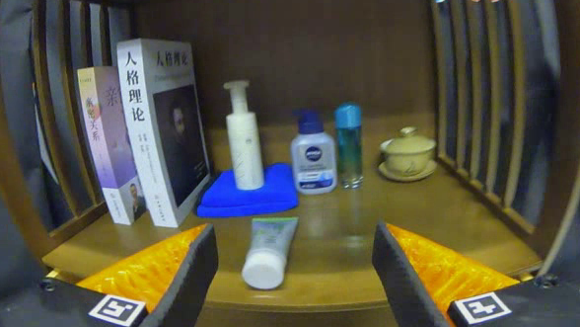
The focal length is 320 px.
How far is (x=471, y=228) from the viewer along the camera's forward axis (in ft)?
1.052

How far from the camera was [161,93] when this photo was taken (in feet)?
1.223

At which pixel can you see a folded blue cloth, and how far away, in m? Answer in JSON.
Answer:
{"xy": [250, 197], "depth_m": 0.432}

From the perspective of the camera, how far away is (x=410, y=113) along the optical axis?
0.523 meters

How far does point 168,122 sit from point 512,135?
0.406m

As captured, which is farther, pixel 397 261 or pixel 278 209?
pixel 278 209

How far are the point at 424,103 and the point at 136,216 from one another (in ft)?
1.643

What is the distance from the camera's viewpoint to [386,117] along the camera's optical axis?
20.87 inches

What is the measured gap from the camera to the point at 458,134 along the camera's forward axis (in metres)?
0.437

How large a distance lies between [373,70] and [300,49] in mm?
130

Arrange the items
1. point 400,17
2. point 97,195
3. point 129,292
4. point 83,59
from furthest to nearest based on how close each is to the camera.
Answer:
1. point 400,17
2. point 97,195
3. point 83,59
4. point 129,292

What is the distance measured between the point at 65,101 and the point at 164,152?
17.0 cm

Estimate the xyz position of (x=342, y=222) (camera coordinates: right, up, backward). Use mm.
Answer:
(63, -85, -390)

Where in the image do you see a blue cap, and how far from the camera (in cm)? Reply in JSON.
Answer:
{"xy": [310, 123], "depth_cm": 43.6}

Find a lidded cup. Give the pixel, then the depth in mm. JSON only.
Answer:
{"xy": [407, 150], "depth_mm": 447}

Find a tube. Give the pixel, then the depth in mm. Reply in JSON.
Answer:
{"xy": [269, 251], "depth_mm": 288}

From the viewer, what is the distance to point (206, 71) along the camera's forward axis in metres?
0.526

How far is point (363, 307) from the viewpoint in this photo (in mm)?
245

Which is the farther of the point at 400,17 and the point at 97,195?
the point at 400,17

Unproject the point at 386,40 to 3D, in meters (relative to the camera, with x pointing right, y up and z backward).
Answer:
(0.162, 0.228, -0.484)

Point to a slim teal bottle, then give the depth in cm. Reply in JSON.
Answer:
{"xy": [350, 143], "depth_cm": 45.3}

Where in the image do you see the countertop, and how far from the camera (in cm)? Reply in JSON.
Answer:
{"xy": [351, 249], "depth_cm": 33.3}

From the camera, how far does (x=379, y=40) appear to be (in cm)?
48.5
